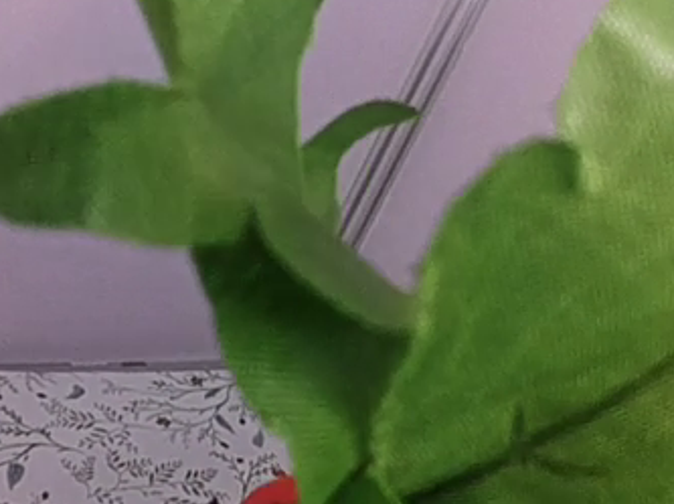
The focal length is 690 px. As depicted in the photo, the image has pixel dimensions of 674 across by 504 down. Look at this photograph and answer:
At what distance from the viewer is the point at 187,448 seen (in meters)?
0.65

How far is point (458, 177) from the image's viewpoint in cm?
75.6

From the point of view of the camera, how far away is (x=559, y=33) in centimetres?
67.6

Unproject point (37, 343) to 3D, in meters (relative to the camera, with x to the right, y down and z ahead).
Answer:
(-0.302, 0.096, 0.651)

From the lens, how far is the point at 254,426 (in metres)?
0.73

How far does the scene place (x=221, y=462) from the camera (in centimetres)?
65.1

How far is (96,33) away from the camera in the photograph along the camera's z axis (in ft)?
1.70

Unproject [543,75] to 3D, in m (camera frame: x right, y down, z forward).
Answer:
(0.218, -0.183, 0.688)

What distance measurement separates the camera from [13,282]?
596 mm

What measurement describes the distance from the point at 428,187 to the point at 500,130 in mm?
110

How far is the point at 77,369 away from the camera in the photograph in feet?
2.22

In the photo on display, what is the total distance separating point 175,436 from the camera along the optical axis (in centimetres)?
65.1

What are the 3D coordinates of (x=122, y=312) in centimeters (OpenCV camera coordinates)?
(-22.5, 6.6, 70.2)

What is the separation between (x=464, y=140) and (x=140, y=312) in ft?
1.31
